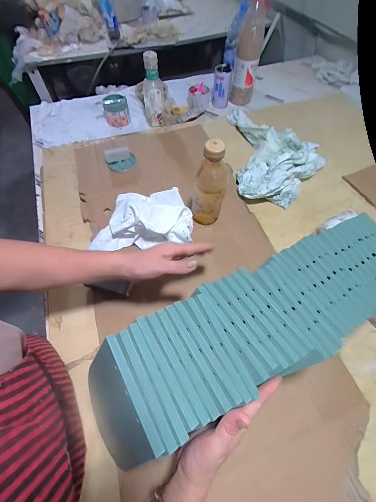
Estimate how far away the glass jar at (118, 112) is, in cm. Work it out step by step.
Edges: (112, 93), (119, 127)
Actual span ~ 12.4 cm
Apparent span = sqrt((119 - 112)**2 + (127 - 93)**2) = 35 px
Focal length ~ 220 px
Distance = focal length * actual span / apparent span = 220 * 12.4 / 35 = 77.9 cm
